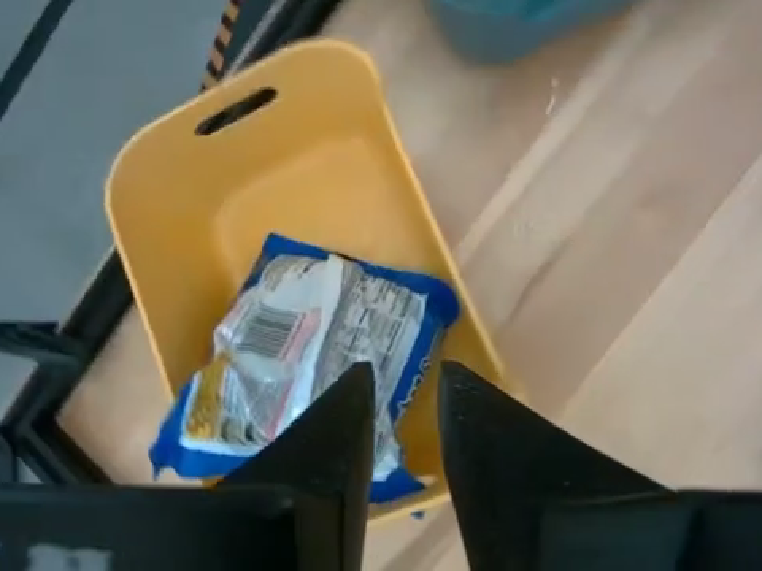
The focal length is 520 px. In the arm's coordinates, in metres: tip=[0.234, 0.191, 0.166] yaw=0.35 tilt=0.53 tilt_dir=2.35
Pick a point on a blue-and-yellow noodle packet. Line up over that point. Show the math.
Blue-and-yellow noodle packet: at (311, 357)
Going straight down, the gripper lands at: (451, 366)
Gap right in the picture: about -0.053 m
Gap up in the picture: about 0.004 m
Picture right, in the arm's axes = (cos(yaw), sin(yaw)) = (cos(0.35), sin(0.35)) = (0.939, 0.343)
Picture up, in the arm's axes = (-sin(yaw), cos(yaw)) = (-0.343, 0.939)
Move = gap right * picture right + gap up * picture up = -0.053 * (0.939, 0.343) + 0.004 * (-0.343, 0.939) = (-0.051, -0.014) m
Goal = tip + move = (0.234, 0.191) + (-0.051, -0.014) = (0.183, 0.177) m
Distance to move = sqrt((-0.051)^2 + (-0.014)^2) = 0.053 m
Lined up to begin with (within 0.02 m)? 0.053 >= 0.02, so no
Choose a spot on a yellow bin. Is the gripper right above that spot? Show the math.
Yellow bin: at (242, 176)
Going straight down, the gripper lands at: (451, 366)
Gap right in the picture: about -0.114 m
Gap up in the picture: about 0.108 m
Picture right, in the arm's axes = (cos(yaw), sin(yaw)) = (cos(0.35), sin(0.35)) = (0.939, 0.343)
Picture up, in the arm's axes = (-sin(yaw), cos(yaw)) = (-0.343, 0.939)
Move = gap right * picture right + gap up * picture up = -0.114 * (0.939, 0.343) + 0.108 * (-0.343, 0.939) = (-0.144, 0.062) m
Goal = tip + move = (0.234, 0.191) + (-0.144, 0.062) = (0.090, 0.253) m
Distance to move = sqrt((-0.144)^2 + 0.062^2) = 0.157 m
Lined up (within 0.02 m)? 0.157 >= 0.02, so no
